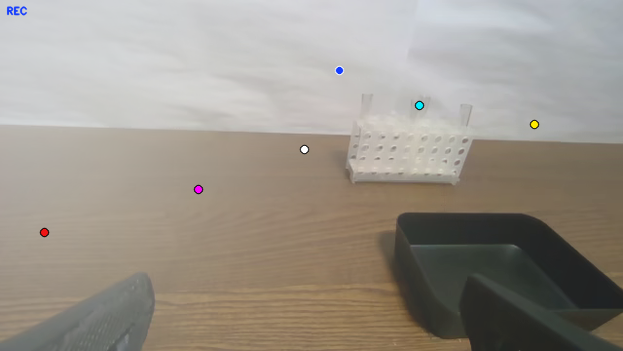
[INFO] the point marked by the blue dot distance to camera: 0.586 m
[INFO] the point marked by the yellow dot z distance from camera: 0.699 m
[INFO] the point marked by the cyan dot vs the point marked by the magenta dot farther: the point marked by the cyan dot
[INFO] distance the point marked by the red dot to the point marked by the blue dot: 0.498 m
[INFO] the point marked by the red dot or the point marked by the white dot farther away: the point marked by the white dot
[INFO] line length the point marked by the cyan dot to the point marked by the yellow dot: 0.292 m
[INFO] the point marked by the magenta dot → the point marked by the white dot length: 0.213 m
